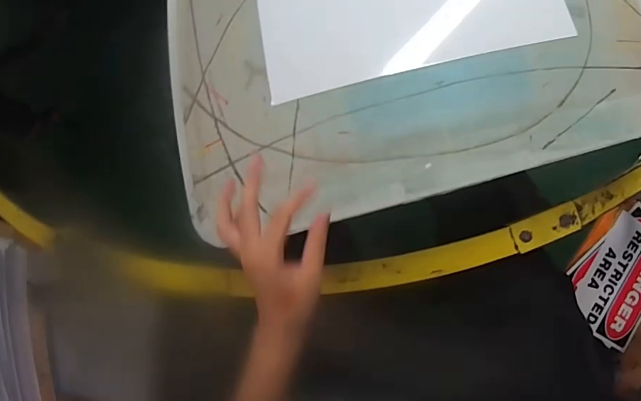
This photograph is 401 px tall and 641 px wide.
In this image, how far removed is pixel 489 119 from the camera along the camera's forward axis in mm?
427

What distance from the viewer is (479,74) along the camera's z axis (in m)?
0.423

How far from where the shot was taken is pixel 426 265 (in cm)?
56.4

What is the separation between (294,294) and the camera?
343mm

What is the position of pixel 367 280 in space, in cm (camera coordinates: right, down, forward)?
(6.1, 10.8, 58.4)

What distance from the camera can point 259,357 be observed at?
1.169 ft

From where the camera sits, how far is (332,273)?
1.962 feet

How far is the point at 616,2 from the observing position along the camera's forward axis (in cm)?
39.7

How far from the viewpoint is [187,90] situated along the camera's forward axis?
0.486 m

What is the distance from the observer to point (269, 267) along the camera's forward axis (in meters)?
0.347
